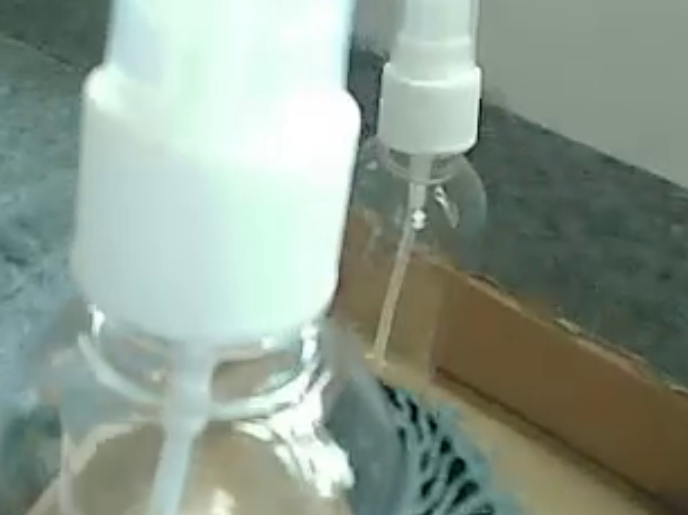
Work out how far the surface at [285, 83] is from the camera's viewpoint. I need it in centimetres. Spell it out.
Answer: eight centimetres
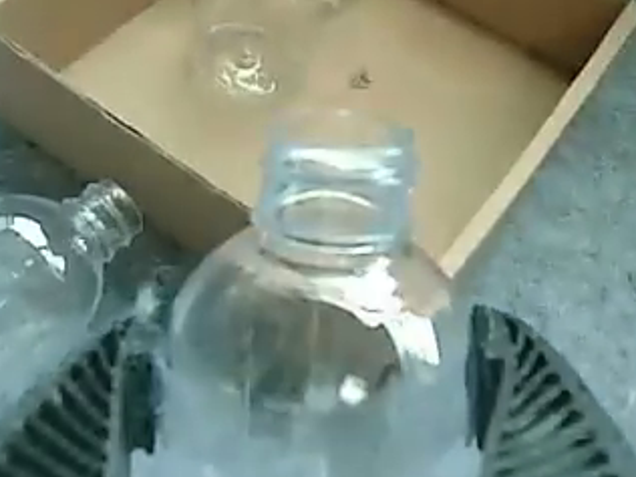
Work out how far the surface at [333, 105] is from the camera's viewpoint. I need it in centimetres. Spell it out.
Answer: thirty-one centimetres
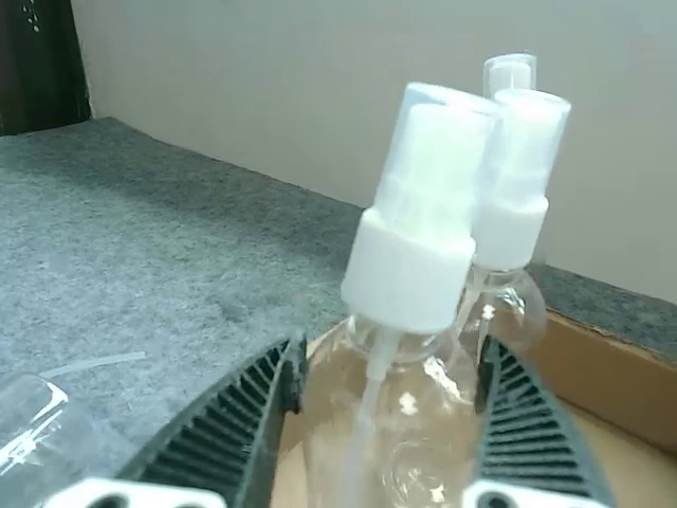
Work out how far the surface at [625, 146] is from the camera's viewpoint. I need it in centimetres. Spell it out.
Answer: twenty-nine centimetres
